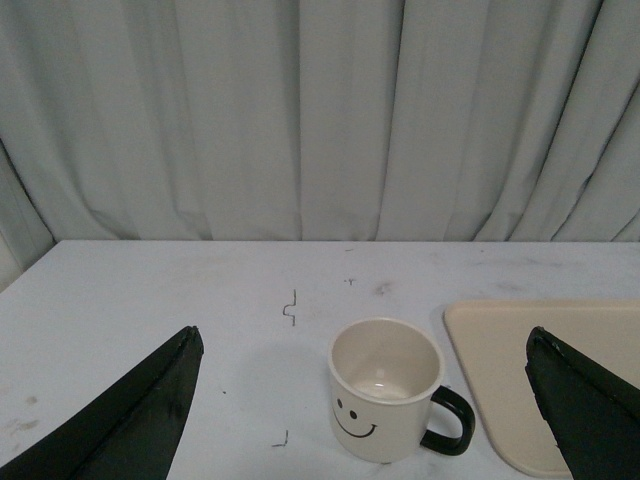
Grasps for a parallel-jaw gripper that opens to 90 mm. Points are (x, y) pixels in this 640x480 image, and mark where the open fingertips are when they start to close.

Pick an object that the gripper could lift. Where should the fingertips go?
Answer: [[384, 397], [418, 453]]

